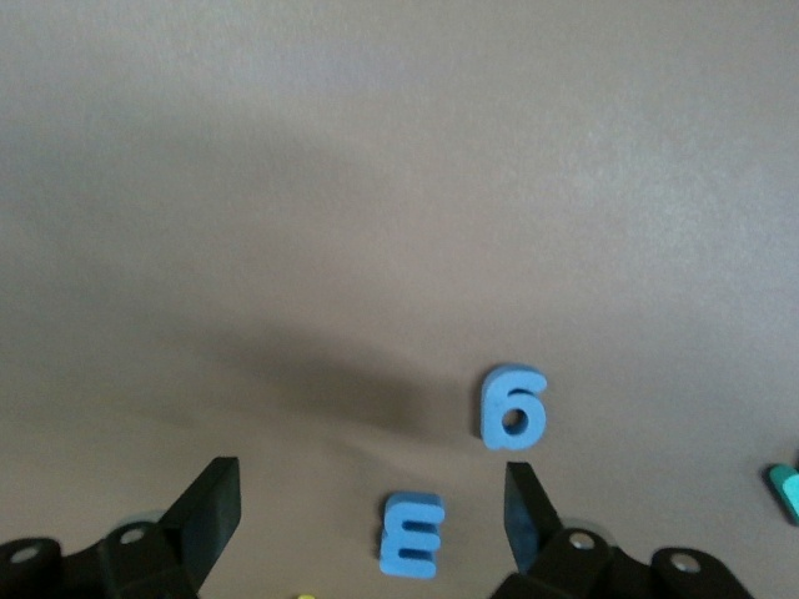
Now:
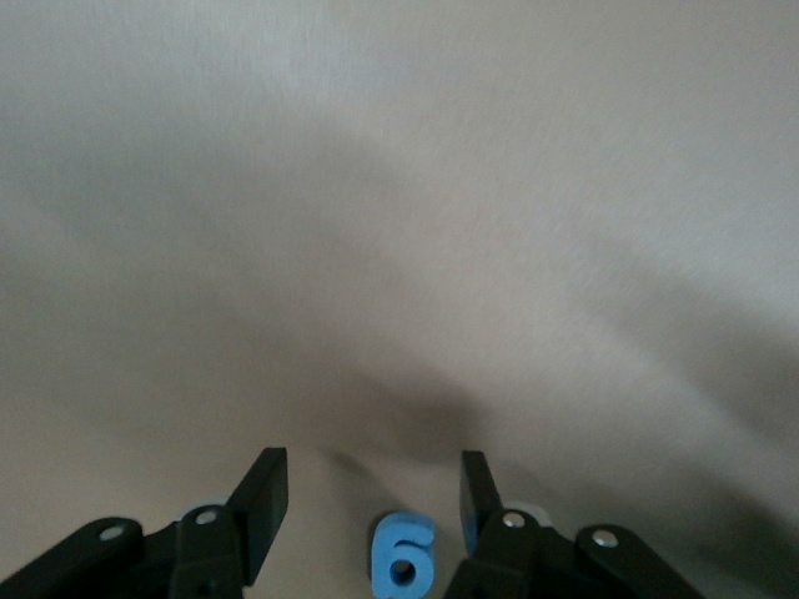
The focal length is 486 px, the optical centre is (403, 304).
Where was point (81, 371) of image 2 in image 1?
[161, 279]
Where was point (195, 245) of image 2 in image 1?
[252, 116]
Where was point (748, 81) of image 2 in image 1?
out of view
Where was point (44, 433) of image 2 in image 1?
[138, 352]
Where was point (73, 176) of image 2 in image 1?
[105, 67]
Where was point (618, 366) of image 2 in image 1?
[714, 153]
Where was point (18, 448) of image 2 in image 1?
[115, 373]
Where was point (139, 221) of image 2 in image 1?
[187, 103]
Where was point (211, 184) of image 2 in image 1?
[257, 43]
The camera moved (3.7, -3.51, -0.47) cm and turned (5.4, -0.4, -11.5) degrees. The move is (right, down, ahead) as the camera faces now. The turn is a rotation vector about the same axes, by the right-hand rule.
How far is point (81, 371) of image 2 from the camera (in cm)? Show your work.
In image 1: (161, 279)
Lens distortion: small
Corrected for the turn = (161, 279) rotated by (-5.4, 0.4, 11.5) degrees = (172, 278)
Disparity in y = 278 - 371 = -93 px
Pixels from centre = 278 - 304 = -26 px
Depth = (focal length * move down - pixels from centre * move ahead) / disparity = (486 * (-3.51) - (-26) * (-0.47)) / (-93) = (-1705.86 - 12.22) / (-93) = -1718.08 / (-93) = 18.5 cm
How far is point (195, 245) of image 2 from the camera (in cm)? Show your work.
In image 1: (252, 116)
Lens distortion: small
Corrected for the turn = (252, 116) rotated by (-5.4, 0.4, 11.5) degrees = (295, 142)
Disparity in y = 142 - 245 = -103 px
Pixels from centre = 142 - 304 = -162 px
Depth = (focal length * move down - pixels from centre * move ahead) / disparity = (486 * (-3.51) - (-162) * (-0.47)) / (-103) = (-1705.86 - 76.14) / (-103) = -1782 / (-103) = 17.3 cm
